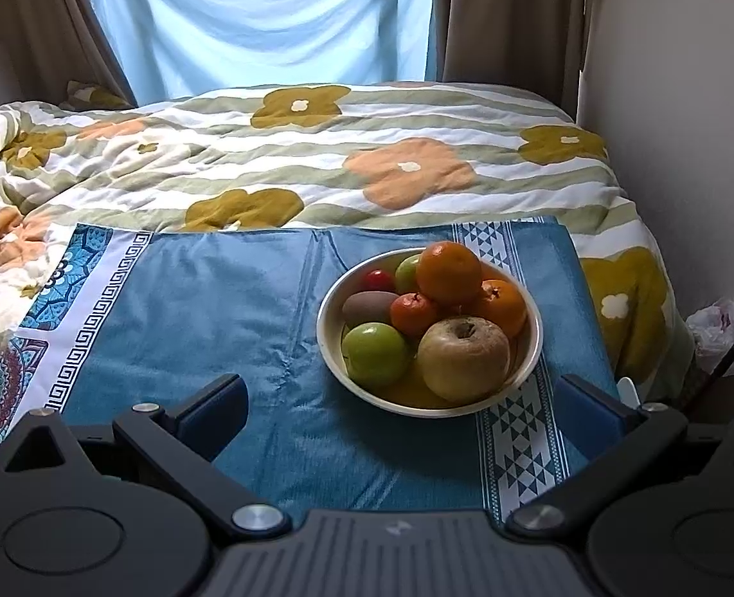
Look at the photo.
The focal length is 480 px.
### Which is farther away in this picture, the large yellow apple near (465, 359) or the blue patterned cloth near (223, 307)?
the blue patterned cloth

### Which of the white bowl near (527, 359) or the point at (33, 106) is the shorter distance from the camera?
the white bowl near (527, 359)

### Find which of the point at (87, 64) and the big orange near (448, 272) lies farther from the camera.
the point at (87, 64)

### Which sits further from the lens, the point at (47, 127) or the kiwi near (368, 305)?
the point at (47, 127)

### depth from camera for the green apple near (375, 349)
approx. 38.0 centimeters

